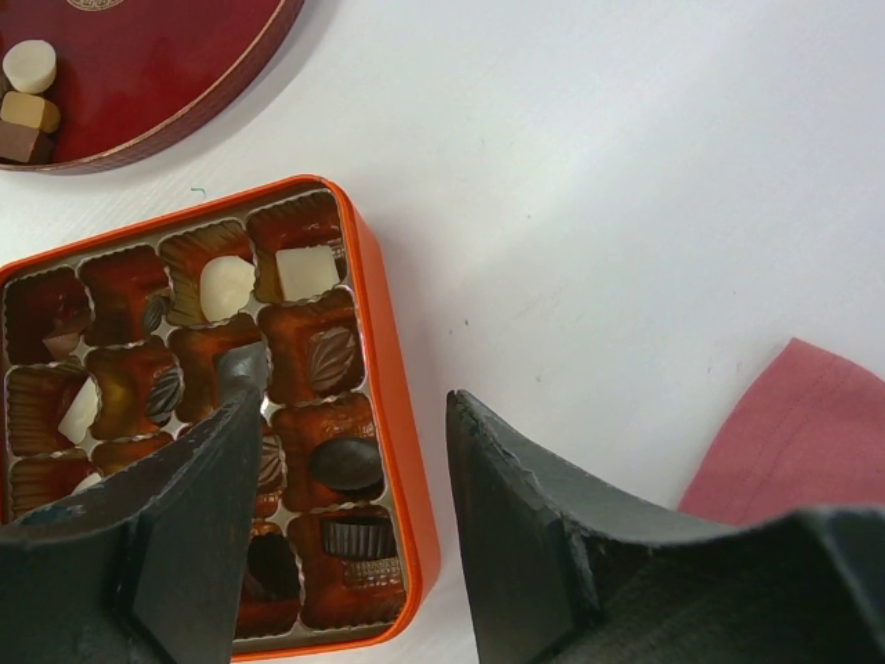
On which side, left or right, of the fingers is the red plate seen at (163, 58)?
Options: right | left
left

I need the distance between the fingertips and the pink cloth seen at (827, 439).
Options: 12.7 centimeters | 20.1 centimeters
20.1 centimeters

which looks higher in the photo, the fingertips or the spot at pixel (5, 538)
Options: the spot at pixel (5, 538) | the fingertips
the fingertips

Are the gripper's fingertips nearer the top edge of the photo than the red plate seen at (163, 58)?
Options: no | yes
no

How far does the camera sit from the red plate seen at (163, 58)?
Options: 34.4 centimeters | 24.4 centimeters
34.4 centimeters

